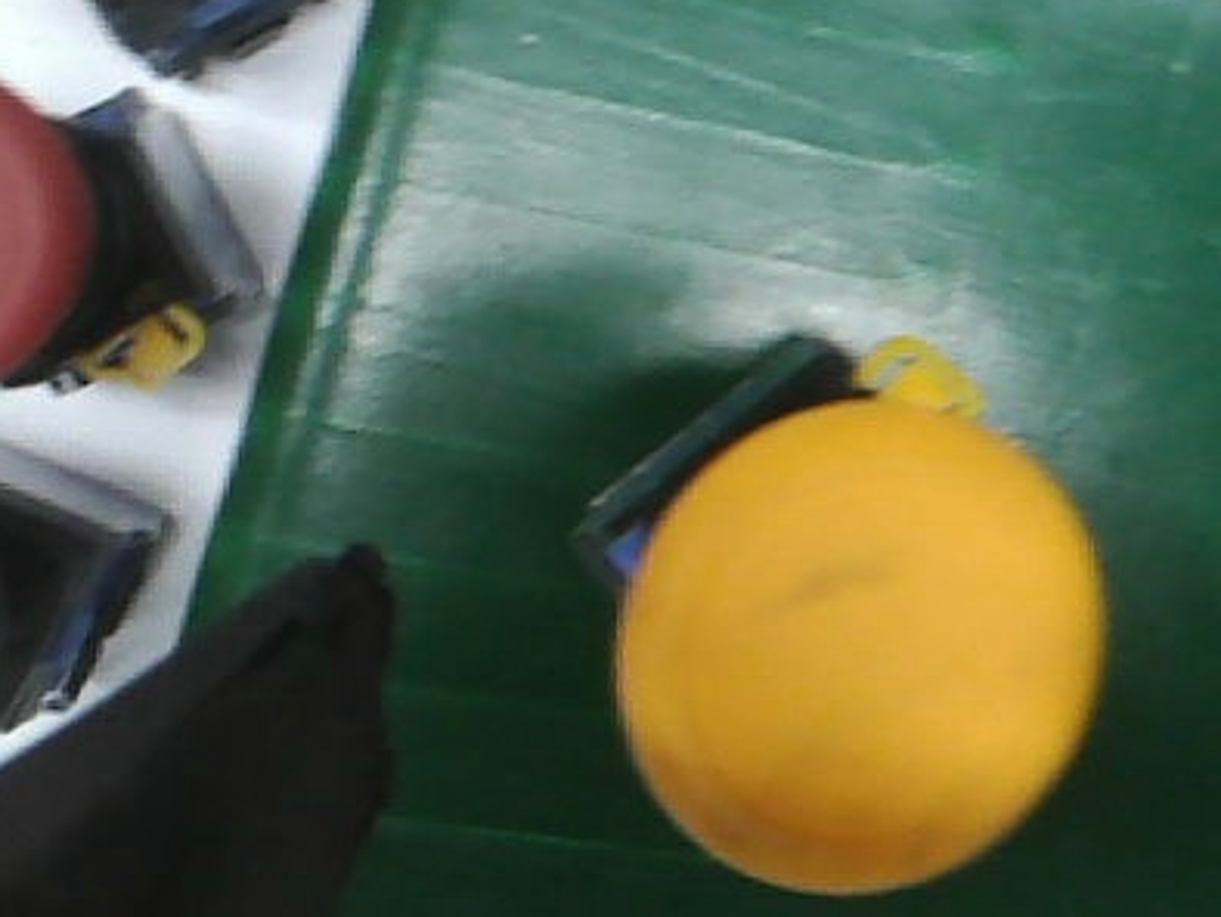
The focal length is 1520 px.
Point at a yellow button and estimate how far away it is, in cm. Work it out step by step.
Position in the image: (866, 611)
Opposite edges: (859, 401), (859, 890)
Apparent size = 890 - 401 = 489 px
Real size ≈ 3.9 cm
Depth = focal length × real size / apparent size = 1520 × 3.9 / 489 = 12.1 cm
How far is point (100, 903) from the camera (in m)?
0.08
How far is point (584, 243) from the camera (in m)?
0.19
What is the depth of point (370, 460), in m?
0.18
